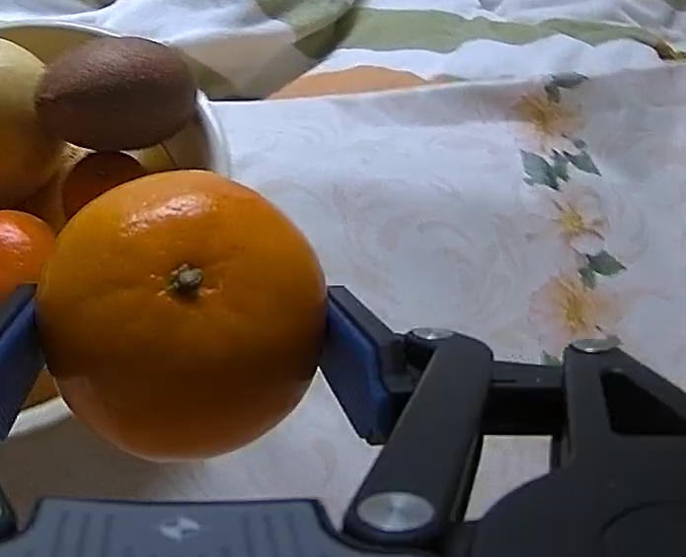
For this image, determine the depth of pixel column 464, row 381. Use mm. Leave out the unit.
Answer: 93
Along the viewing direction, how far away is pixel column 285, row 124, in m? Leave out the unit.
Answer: 0.315
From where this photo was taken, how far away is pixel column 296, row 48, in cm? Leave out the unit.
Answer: 54.5
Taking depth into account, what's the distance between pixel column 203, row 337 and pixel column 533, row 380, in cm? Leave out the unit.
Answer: 4.9
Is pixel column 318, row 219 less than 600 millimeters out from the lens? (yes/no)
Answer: yes
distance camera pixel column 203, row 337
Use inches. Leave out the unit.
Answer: 4.4
